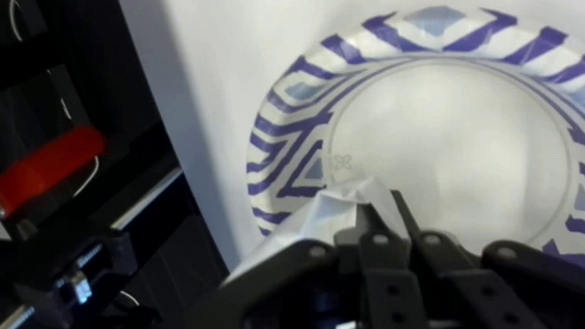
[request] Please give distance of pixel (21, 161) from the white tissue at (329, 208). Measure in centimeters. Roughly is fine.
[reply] 19cm
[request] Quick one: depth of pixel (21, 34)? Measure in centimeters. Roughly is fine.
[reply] 107cm
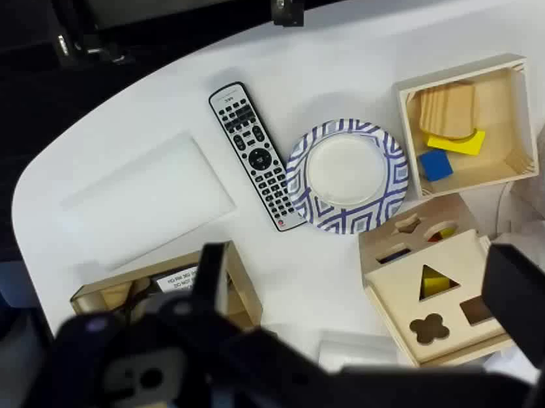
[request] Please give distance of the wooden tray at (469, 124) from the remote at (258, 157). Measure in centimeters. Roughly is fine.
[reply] 25cm
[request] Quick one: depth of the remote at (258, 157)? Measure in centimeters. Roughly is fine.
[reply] 62cm
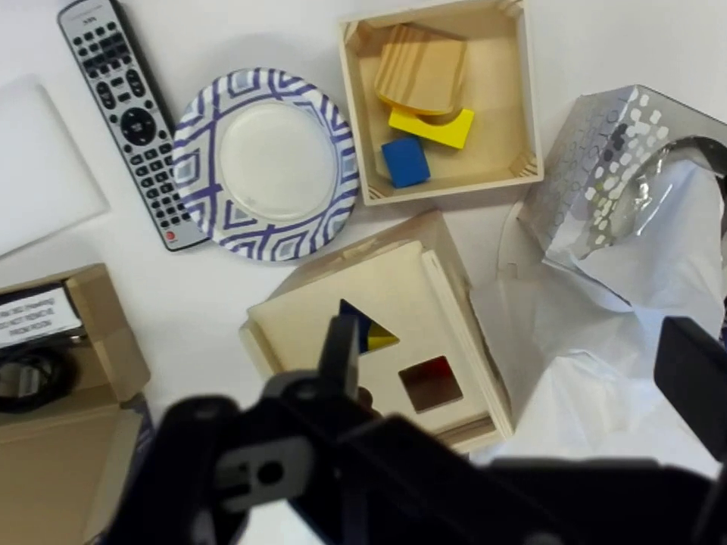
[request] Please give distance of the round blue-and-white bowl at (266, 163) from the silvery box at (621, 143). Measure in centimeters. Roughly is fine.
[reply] 28cm
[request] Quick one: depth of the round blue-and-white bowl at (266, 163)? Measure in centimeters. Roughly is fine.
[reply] 47cm
